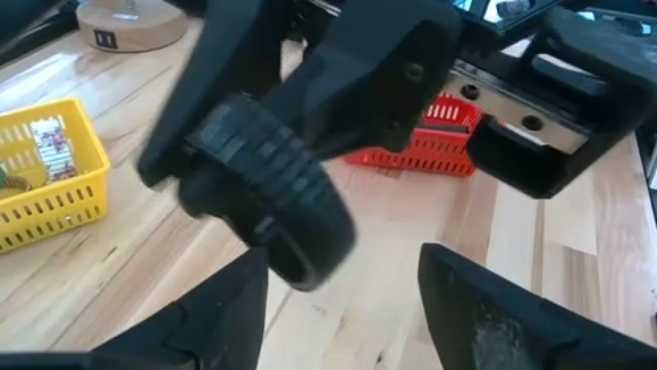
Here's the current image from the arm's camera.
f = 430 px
please estimate depth for the strap at pixel (299, 230)
10 cm
how far away is pixel (74, 122) from the camera in this shot
37 cm
Depth reading at pixel (362, 46)?
11 cm
Please estimate how far the black wristwatch at pixel (280, 197) lies from the strap at pixel (299, 230).
1 cm
